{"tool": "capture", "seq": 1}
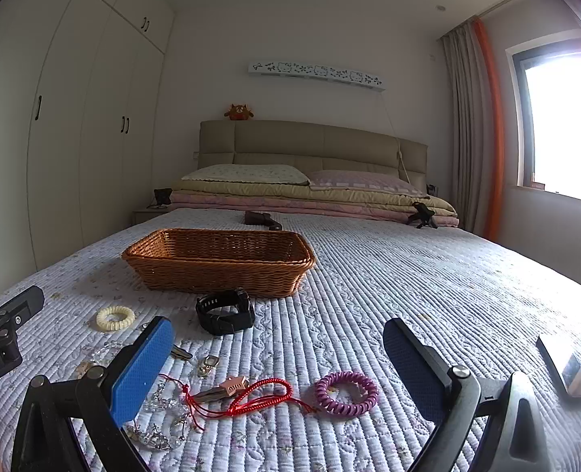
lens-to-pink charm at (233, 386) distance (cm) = 17.6
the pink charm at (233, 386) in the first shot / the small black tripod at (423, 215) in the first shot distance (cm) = 134.3
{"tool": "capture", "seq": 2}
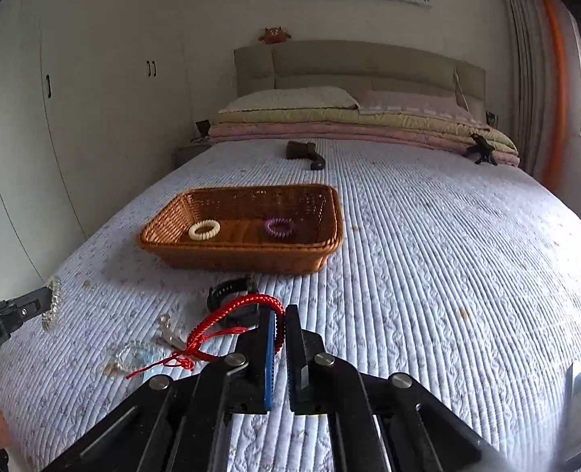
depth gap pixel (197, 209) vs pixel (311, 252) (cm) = 18.0
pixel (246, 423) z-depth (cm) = 16.9
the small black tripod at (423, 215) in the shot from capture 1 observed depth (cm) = 123.9
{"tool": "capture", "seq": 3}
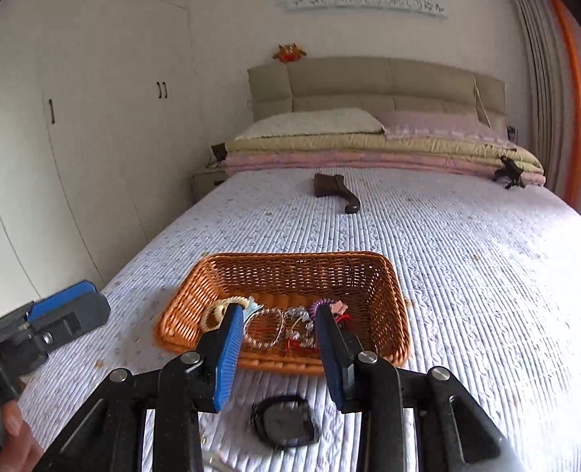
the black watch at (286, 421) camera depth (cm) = 20.6
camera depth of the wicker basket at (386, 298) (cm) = 28.3
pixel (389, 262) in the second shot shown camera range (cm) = 34.3
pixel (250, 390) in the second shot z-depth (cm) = 6.9
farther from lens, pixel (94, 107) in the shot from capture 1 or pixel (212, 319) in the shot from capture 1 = pixel (94, 107) in the shot from capture 1
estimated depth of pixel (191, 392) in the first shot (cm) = 17.1
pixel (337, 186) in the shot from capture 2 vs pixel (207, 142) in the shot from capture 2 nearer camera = pixel (337, 186) in the shot from capture 2
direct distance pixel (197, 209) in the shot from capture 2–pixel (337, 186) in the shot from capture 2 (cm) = 32.5
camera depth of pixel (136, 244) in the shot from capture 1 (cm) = 34.8
